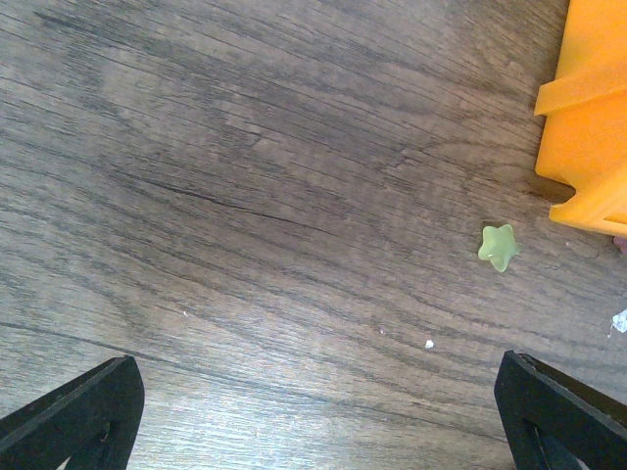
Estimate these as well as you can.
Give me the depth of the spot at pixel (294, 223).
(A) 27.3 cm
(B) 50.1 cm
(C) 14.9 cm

(C)

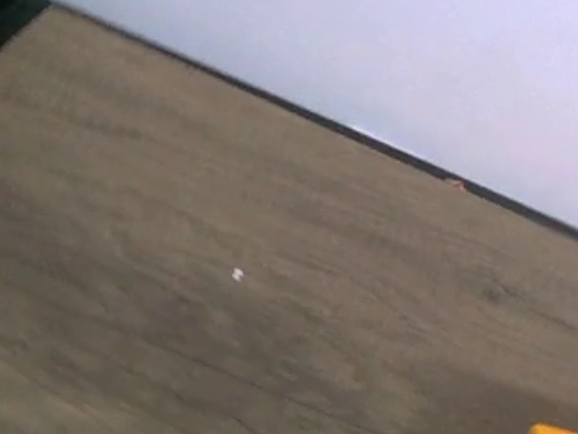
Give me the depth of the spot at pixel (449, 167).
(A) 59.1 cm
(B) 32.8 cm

(A)

